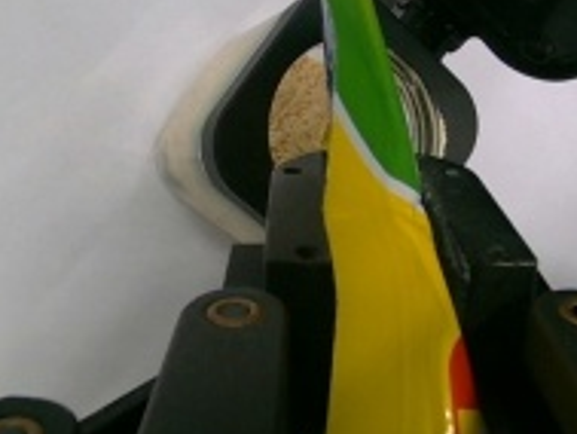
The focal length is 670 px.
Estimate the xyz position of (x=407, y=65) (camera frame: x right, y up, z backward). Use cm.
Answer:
(3.7, 4.7, -20.3)

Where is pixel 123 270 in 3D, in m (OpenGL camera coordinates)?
(-0.062, -0.020, -0.253)

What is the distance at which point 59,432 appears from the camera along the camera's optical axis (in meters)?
0.06

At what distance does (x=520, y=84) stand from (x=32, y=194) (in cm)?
22.8

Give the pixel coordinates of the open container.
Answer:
(328, 111)

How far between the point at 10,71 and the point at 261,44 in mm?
98

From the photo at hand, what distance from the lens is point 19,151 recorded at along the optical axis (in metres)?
0.24

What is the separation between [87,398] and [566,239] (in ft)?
0.79

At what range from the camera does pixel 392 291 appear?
81mm

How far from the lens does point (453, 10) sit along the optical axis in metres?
0.20

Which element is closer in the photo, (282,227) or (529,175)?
(282,227)

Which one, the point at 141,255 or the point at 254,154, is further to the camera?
the point at 141,255

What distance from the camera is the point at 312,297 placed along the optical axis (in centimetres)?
8.7

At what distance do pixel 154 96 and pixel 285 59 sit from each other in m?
0.08

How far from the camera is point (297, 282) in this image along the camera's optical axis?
0.09 m

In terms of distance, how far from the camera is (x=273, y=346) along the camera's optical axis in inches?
2.82

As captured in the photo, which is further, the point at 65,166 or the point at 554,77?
the point at 65,166

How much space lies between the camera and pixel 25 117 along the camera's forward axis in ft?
0.77
